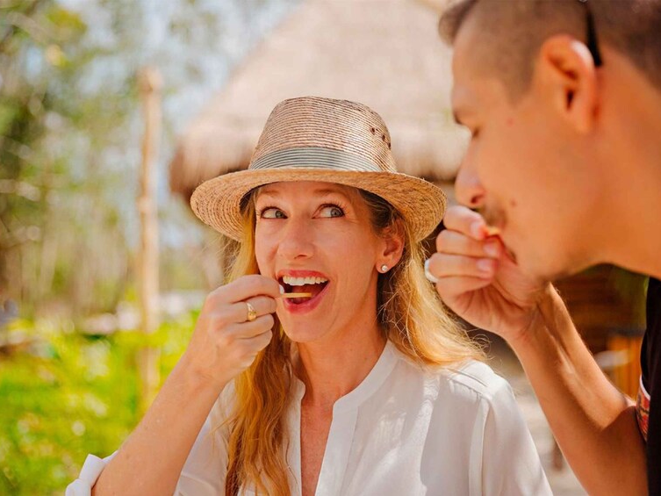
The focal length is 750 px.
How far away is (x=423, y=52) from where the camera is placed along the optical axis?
31.8 ft

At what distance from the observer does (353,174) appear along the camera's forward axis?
7.17ft

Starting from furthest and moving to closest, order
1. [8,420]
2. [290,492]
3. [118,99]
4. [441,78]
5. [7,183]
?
[118,99], [7,183], [441,78], [8,420], [290,492]

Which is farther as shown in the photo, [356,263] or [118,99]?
[118,99]

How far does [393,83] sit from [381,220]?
7144mm

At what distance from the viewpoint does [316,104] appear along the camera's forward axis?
233 centimetres

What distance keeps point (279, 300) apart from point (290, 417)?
1.38 feet

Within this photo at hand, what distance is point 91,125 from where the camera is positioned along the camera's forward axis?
19596 millimetres

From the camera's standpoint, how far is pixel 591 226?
3.79 ft

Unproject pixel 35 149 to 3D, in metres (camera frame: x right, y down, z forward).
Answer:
(-6.91, -2.30, 17.73)

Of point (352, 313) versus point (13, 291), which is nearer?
point (352, 313)

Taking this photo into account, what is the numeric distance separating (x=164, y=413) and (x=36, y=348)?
794 centimetres

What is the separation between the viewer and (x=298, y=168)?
2.14 metres

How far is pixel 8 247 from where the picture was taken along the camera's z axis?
12.5m

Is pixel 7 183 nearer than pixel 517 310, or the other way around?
pixel 517 310

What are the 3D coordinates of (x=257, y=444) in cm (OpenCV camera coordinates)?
(-22, 59, 228)

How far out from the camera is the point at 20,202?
17690 mm

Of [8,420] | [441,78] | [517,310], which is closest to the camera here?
[517,310]

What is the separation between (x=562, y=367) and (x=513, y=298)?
0.19m

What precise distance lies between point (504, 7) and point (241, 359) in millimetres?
1121

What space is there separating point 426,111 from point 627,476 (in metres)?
7.71

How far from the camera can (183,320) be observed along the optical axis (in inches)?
299

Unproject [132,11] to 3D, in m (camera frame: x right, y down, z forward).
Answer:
(-5.20, -6.22, 19.89)
